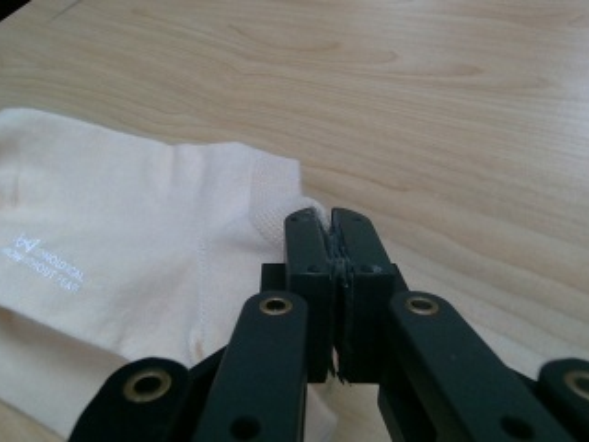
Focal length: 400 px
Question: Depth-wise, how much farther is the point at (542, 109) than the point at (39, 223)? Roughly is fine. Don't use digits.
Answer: Two inches

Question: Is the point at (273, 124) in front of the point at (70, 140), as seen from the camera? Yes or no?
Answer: No

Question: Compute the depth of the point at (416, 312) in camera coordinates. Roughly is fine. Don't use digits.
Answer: Three inches

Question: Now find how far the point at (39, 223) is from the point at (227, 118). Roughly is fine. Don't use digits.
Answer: Five inches

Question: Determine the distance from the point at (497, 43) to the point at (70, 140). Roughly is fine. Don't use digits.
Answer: Nine inches

